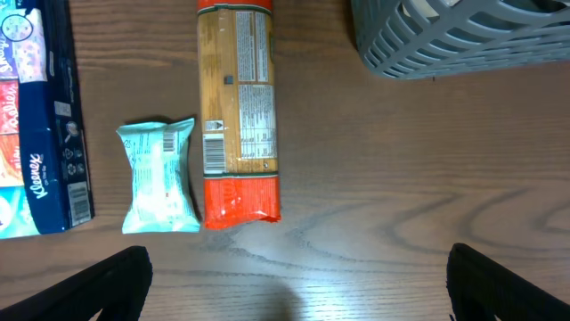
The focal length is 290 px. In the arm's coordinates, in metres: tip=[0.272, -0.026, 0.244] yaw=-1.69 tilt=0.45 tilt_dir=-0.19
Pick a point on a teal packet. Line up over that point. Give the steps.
Teal packet: pixel (155, 141)
Going straight down, the gripper lands at: (278, 188)
Offset right in the picture ~ -0.133 m
Offset up in the picture ~ 0.051 m
Picture right, in the arm's axes = (cos(yaw), sin(yaw)) = (cos(-1.69), sin(-1.69)) = (-0.119, -0.993)
Picture up, in the arm's axes = (-sin(yaw), cos(yaw)) = (0.993, -0.119)
Move = offset right * picture right + offset up * picture up = -0.133 * (-0.119, -0.993) + 0.051 * (0.993, -0.119) = (0.066, 0.126) m
New position = tip + move = (0.272, -0.026) + (0.066, 0.126) = (0.338, 0.100) m
Distance to move = sqrt(0.066**2 + 0.126**2) = 0.142 m
Lined up to begin with (within 0.02 m)? 0.142 >= 0.02, so no
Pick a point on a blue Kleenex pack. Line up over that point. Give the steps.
Blue Kleenex pack: pixel (46, 201)
Going straight down, the gripper lands at: (278, 188)
Offset right in the picture ~ -0.235 m
Offset up in the picture ~ -0.012 m
Picture right, in the arm's axes = (cos(yaw), sin(yaw)) = (cos(-1.69), sin(-1.69)) = (-0.119, -0.993)
Picture up, in the arm's axes = (-sin(yaw), cos(yaw)) = (0.993, -0.119)
Move = offset right * picture right + offset up * picture up = -0.235 * (-0.119, -0.993) + (-0.012) * (0.993, -0.119) = (0.016, 0.235) m
New position = tip + move = (0.272, -0.026) + (0.016, 0.235) = (0.288, 0.209) m
Distance to move = sqrt(0.016**2 + 0.235**2) = 0.236 m
Lined up to begin with (within 0.02 m)? 0.236 >= 0.02, so no
